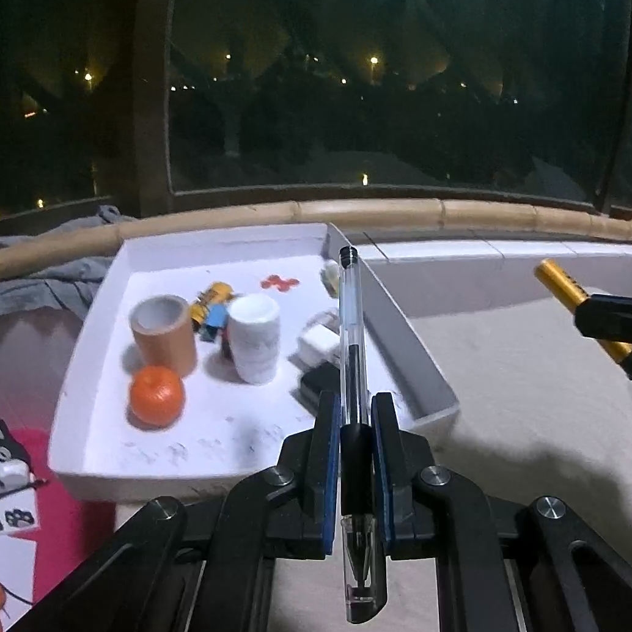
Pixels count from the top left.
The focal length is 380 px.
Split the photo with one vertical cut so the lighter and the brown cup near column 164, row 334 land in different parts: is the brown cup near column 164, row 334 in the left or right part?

left

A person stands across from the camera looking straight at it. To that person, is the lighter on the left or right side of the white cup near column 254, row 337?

left

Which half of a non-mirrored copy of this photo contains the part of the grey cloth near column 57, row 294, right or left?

left

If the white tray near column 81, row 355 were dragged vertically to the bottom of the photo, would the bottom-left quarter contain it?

yes

